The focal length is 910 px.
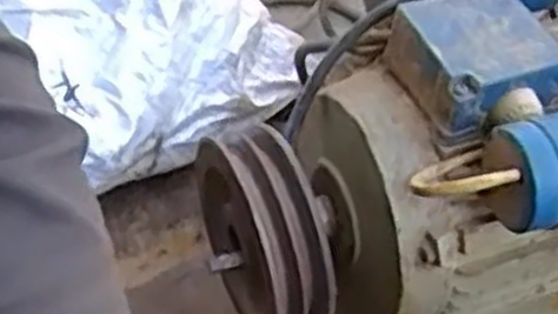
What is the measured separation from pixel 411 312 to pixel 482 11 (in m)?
0.174

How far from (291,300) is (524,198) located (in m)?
0.141

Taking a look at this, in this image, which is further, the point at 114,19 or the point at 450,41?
the point at 114,19

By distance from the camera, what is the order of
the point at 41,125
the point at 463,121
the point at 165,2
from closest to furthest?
1. the point at 41,125
2. the point at 463,121
3. the point at 165,2

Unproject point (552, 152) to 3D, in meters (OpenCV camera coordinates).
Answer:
(0.132, -0.002, 0.431)

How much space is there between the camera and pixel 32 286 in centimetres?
26.0

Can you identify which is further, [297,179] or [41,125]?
[297,179]

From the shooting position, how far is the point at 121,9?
25.41 inches

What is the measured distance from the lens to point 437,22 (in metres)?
0.491

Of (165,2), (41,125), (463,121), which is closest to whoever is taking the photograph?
(41,125)

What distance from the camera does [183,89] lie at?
65.5cm

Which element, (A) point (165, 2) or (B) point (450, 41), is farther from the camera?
(A) point (165, 2)

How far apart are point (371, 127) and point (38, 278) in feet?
0.858

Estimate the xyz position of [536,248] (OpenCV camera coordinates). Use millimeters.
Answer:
(143, 51, 498)

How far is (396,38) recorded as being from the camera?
502mm

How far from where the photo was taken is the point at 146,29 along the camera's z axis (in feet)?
2.104

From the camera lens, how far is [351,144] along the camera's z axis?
1.664 feet

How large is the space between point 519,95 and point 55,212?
275 millimetres

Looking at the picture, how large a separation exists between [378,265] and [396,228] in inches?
1.59

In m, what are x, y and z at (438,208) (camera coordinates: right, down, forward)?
(0.084, 0.027, 0.478)

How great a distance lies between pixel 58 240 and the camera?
0.265 m

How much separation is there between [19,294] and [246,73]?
0.454m

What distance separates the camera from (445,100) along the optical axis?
46.9 cm
